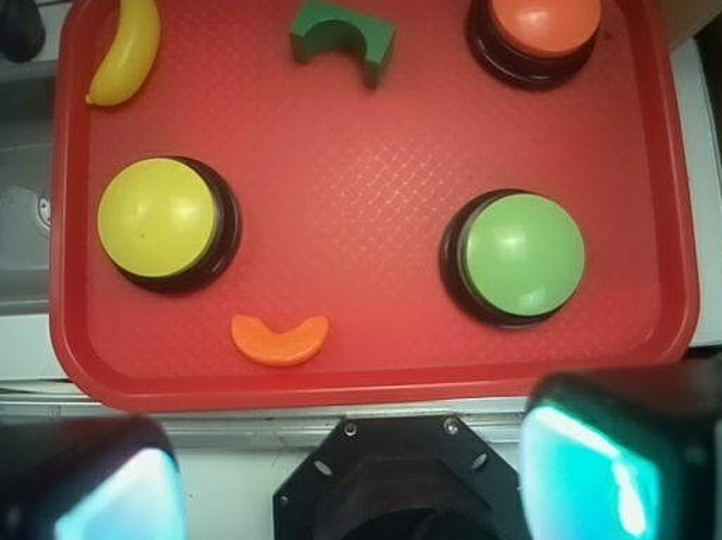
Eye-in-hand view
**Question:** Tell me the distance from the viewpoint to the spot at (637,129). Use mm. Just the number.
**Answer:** 340

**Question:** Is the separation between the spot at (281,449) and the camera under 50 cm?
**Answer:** Yes.

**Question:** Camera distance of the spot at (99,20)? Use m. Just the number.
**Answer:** 0.332

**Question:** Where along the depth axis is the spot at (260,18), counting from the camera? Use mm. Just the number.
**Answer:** 339

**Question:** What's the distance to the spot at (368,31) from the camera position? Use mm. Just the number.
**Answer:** 307

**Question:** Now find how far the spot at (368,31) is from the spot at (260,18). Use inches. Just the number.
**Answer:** 3.6

